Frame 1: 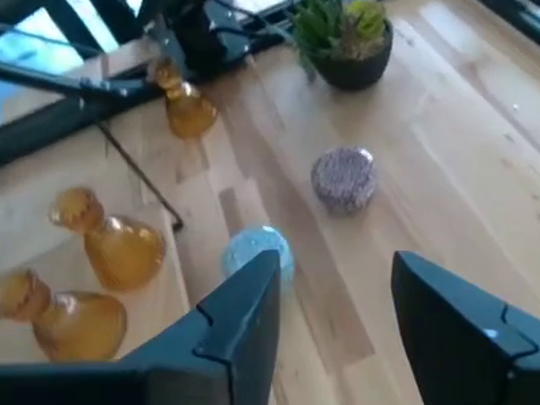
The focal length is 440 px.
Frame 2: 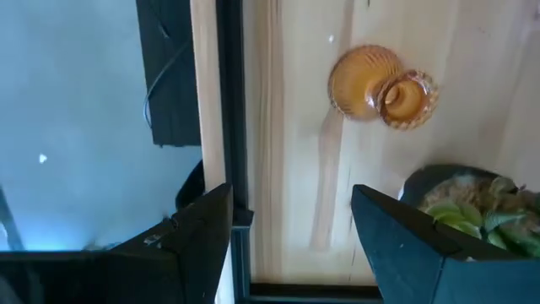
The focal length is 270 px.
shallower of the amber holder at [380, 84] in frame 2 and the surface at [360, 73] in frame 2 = amber holder at [380, 84] in frame 2
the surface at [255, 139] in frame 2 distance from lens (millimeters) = 278
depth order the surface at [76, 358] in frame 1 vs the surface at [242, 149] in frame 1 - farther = surface at [242, 149] in frame 1
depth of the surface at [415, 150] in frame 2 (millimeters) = 275
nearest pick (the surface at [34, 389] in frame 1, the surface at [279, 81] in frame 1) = surface at [34, 389] in frame 1
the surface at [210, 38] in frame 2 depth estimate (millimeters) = 234
